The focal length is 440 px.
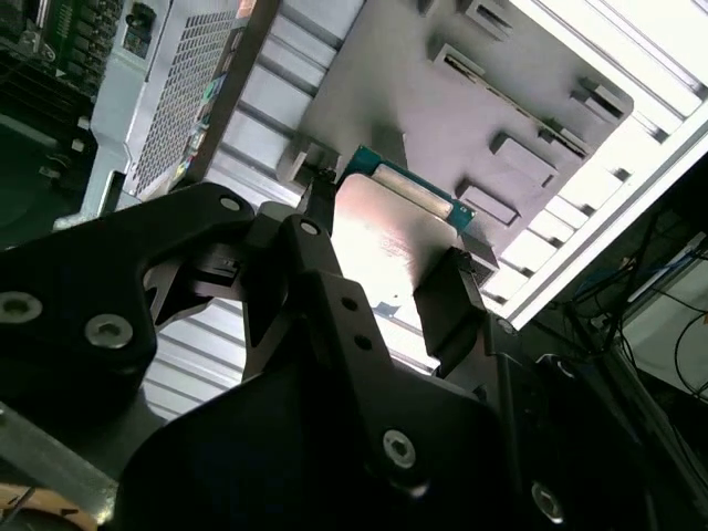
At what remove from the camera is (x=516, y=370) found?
0.096 meters

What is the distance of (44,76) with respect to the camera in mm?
327

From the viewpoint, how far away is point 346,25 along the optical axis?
322mm

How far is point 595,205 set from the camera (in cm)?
39.1

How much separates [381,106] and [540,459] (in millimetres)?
315

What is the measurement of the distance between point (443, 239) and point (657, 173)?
33.3 centimetres

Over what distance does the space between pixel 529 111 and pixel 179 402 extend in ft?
1.660

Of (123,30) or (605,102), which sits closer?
(123,30)

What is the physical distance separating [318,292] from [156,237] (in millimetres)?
33

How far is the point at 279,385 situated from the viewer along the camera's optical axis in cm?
7.3

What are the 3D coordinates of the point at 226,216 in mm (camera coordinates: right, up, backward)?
(-29, 11, -101)

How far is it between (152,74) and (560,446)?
20.1 cm

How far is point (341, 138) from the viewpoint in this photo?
1.189 feet

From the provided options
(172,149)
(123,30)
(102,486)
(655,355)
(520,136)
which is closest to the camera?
(102,486)

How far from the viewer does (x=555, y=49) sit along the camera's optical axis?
0.320m

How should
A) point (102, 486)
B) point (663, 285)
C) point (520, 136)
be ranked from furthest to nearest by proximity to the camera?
1. point (663, 285)
2. point (520, 136)
3. point (102, 486)

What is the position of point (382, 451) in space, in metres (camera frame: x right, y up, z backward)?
(0.004, -0.026, -0.060)

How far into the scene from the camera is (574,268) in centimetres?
42.7

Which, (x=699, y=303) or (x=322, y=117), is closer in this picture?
(x=322, y=117)

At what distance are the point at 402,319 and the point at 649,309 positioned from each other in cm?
118.5

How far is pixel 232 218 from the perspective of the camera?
102 mm

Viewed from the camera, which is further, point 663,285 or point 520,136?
point 663,285

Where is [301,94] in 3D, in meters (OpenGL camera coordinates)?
(-0.040, 0.135, -0.349)
